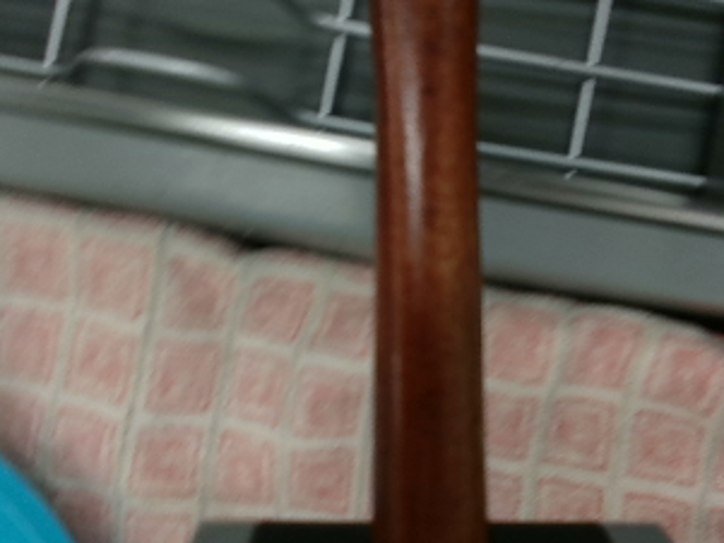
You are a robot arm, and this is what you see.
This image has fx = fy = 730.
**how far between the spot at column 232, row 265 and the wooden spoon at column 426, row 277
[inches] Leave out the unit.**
4.6

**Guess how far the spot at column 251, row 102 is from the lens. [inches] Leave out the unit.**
10.2

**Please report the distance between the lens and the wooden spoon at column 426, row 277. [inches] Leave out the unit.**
3.2

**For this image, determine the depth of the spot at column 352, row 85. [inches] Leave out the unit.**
10.2

